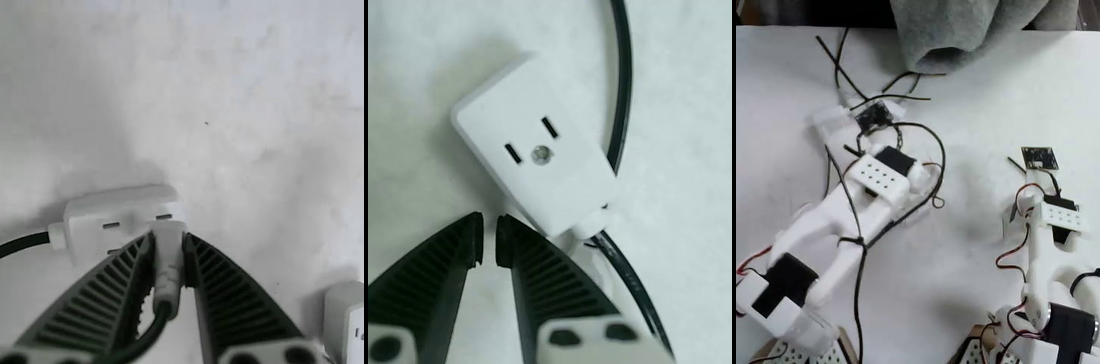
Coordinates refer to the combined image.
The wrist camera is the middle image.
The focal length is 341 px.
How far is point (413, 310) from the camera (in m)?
0.085
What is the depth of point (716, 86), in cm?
11.7
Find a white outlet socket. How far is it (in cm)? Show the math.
Pixel: (538, 155)
Edge pixels: (500, 186), (578, 129)
Size in the image = sqrt((578 - 500)**2 + (186 - 129)**2) = 97 px
Actual size ~ 3.0 cm
Depth = focal length * actual size / size in the image = 341 * 3.0 / 97 = 10.5 cm
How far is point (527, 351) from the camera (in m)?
0.086
